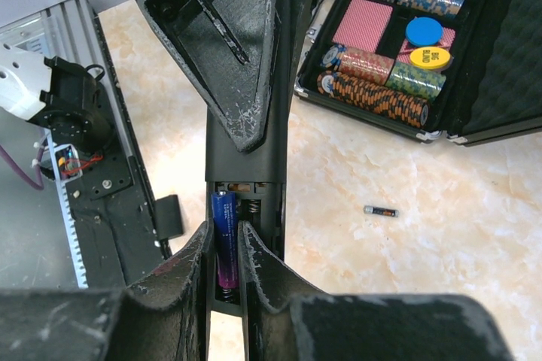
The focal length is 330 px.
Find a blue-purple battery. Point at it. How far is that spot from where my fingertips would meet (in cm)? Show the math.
Where the fingertips would meet: at (226, 227), depth: about 14.9 cm
Blue-purple battery: at (224, 241), depth: about 13.8 cm
Ahead = object depth - fingertip depth = 13.8 - 14.9 = -1.1 cm
Right of the fingertips: about 0.0 cm
Down from the fingertips: about 0.4 cm
Distance = sqrt(ahead^2 + right^2 + down^2) = sqrt((-1.1)^2 + 0.0^2 + 0.4^2) = 1.2 cm
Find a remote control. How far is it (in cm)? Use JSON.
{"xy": [266, 162], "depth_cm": 13.9}
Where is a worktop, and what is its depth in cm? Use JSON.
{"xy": [443, 248], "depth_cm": 41.4}
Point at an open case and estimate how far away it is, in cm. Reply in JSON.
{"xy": [510, 68], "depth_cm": 39.0}
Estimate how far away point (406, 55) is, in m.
0.48
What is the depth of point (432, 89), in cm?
42.9
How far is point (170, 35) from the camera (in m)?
0.15
